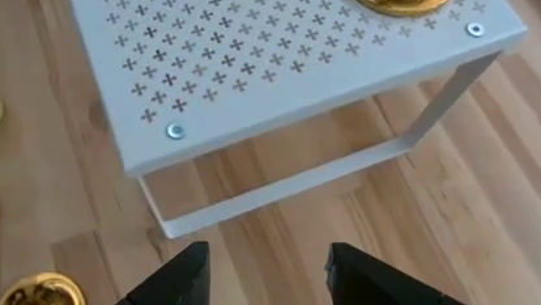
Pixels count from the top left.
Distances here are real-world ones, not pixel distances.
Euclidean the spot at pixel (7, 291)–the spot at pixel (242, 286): 18.3 cm
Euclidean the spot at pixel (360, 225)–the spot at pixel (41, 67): 32.6 cm
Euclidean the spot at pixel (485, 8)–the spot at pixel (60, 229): 33.2 cm
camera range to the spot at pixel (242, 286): 32.5 cm
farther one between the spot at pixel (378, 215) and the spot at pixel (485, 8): The spot at pixel (378, 215)
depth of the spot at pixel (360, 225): 35.5 cm
